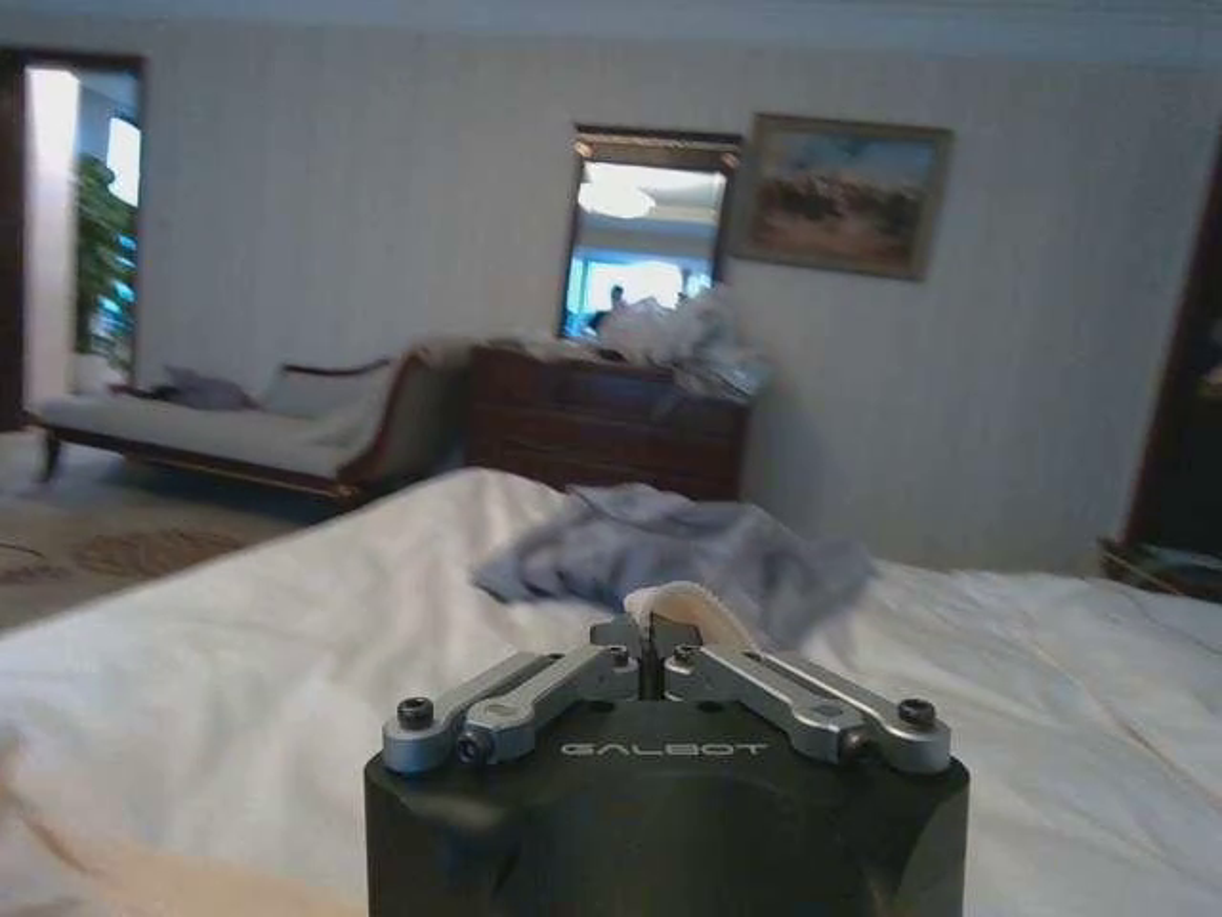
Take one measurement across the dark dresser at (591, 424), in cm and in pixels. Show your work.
Actual size ≈ 113.5 cm
Edges: (469, 407), (743, 446)
Apparent size = √((743 − 469)² + (446 − 407)²) = 277 px
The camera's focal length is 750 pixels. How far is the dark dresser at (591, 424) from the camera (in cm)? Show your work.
Distance from the camera = focal length × actual size / apparent size = 750 × 113.5 / 277 = 307.3 cm
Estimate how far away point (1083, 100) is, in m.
2.942
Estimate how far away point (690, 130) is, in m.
3.208
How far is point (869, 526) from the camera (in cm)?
331.7
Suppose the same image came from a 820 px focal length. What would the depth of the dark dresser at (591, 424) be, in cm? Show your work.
Distance from the camera = focal length × actual size / apparent size = 820 × 113.5 / 277 = 336.0 cm
